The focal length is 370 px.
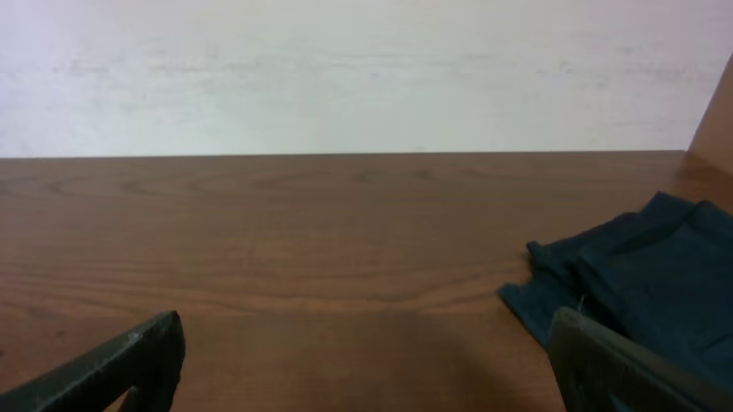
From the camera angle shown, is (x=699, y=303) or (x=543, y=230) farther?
(x=543, y=230)

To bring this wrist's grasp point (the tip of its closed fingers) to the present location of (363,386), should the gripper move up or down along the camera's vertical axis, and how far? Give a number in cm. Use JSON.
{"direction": "down", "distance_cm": 9.5}

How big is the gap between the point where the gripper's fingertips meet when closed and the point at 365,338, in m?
0.220

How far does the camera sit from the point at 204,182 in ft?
1.760

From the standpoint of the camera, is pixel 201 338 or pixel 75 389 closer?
pixel 75 389

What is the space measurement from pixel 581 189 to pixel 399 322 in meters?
0.356

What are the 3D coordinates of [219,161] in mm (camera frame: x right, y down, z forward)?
(-232, -69, 598)

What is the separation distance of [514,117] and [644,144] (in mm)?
231

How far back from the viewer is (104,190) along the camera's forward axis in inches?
20.41

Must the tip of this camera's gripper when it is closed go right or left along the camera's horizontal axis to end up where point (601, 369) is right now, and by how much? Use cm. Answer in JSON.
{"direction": "right", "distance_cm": 4.8}

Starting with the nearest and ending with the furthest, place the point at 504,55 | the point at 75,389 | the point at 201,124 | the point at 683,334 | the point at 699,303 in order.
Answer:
1. the point at 75,389
2. the point at 683,334
3. the point at 699,303
4. the point at 504,55
5. the point at 201,124

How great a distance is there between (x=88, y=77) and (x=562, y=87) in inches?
28.30

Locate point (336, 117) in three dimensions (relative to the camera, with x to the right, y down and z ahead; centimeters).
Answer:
(-4.2, -13.7, 58.5)

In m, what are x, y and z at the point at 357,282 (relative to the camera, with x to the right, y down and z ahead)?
(-0.005, 0.075, 0.358)

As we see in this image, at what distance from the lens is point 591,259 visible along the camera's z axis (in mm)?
305

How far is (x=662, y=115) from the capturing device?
58.6cm

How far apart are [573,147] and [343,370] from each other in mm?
541

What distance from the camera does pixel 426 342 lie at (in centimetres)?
29.7

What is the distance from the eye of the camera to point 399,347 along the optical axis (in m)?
0.294

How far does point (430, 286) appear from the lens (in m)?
0.352

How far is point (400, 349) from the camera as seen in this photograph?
0.957ft

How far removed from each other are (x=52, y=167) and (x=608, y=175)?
2.808ft

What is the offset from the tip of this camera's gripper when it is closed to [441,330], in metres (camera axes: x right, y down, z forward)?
(0.065, 0.070, 0.213)

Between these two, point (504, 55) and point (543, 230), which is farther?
point (504, 55)

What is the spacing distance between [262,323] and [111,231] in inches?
9.87

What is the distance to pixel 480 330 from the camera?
1.009 ft

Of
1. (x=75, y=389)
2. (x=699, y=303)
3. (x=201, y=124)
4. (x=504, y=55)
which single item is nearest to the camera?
(x=75, y=389)
